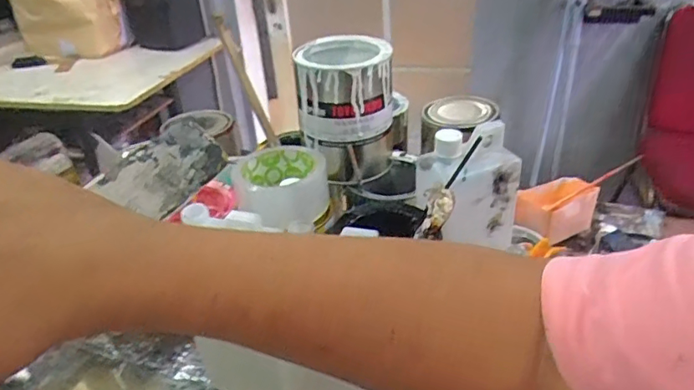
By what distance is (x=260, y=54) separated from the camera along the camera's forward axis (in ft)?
7.230

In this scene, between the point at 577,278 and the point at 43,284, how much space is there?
0.828ft

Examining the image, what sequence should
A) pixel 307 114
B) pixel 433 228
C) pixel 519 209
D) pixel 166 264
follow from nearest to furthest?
pixel 166 264
pixel 433 228
pixel 307 114
pixel 519 209

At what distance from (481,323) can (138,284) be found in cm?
17.1

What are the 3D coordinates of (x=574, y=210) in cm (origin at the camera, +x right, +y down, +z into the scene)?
(32.0, 2.2, 74.8)

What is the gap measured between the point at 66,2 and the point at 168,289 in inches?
74.27

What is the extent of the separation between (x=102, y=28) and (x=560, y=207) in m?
1.677

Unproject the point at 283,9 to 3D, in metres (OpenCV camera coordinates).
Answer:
(-0.251, -0.726, 2.090)

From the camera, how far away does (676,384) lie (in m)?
0.240

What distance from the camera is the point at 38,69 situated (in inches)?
69.85

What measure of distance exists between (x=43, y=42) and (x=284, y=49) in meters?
0.867

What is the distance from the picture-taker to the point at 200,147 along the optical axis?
0.322m

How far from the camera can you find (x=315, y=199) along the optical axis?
0.541 metres

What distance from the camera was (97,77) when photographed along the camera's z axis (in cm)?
169.1

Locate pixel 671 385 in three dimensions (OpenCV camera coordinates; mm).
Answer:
(147, 86, 242)

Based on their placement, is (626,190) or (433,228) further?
(626,190)

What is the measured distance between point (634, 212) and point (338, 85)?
0.534 m

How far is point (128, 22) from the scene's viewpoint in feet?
6.178

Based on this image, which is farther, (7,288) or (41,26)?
(41,26)

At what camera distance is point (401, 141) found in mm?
793

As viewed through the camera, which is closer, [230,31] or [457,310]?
[457,310]

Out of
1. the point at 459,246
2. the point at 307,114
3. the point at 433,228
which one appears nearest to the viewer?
the point at 459,246

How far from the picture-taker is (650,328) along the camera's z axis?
250 mm
